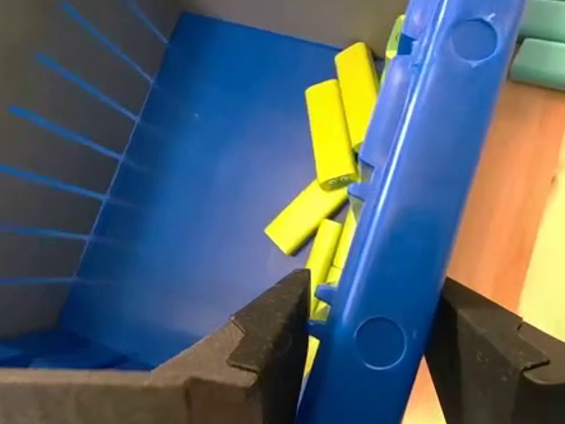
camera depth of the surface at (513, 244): 20.8 cm
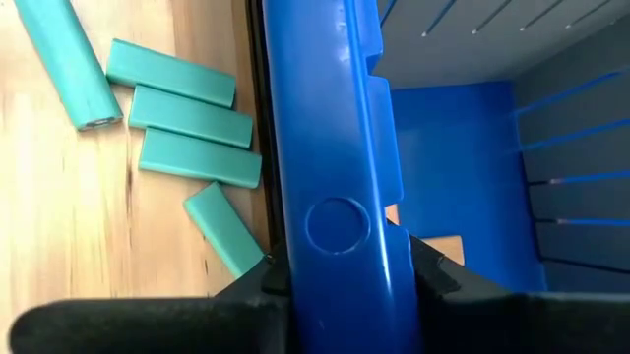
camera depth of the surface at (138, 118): 18.6 cm
